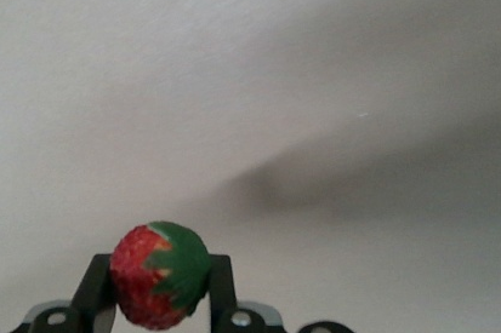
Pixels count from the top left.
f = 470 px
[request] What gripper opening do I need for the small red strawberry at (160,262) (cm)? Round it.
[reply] 3 centimeters
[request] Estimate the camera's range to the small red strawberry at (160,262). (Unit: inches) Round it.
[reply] 5 inches
